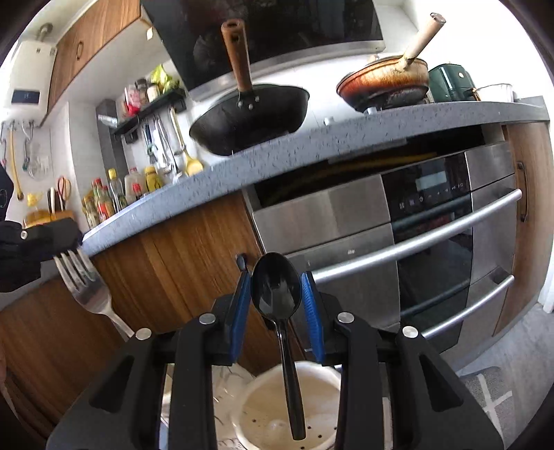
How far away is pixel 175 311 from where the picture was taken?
375 mm

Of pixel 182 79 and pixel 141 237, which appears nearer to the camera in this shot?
pixel 141 237

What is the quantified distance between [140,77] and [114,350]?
117.8 cm

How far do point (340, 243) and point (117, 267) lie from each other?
0.449m

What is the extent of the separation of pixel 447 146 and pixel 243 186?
395mm

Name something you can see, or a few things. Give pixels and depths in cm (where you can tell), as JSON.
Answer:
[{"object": "black plastic spoon", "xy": [277, 294], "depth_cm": 11.9}, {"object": "cream ceramic utensil holder", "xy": [262, 407], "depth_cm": 11.0}, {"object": "silver metal fork", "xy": [88, 290]}]

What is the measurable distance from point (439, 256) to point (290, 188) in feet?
0.972

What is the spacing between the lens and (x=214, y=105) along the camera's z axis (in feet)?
1.342

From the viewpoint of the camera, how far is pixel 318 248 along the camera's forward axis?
314 millimetres

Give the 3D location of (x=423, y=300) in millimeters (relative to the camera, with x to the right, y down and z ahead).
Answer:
(291, 143, 322)

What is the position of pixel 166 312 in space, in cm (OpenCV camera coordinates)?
(-22.6, 17.8, 38.0)

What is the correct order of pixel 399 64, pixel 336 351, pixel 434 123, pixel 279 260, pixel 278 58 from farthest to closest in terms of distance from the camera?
pixel 278 58, pixel 399 64, pixel 434 123, pixel 279 260, pixel 336 351

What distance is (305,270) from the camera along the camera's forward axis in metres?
0.323

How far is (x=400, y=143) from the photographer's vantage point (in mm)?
357

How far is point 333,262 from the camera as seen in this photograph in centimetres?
31.7

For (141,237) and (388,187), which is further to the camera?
(141,237)

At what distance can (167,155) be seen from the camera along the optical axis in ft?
2.688

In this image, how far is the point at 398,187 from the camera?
11.03 inches
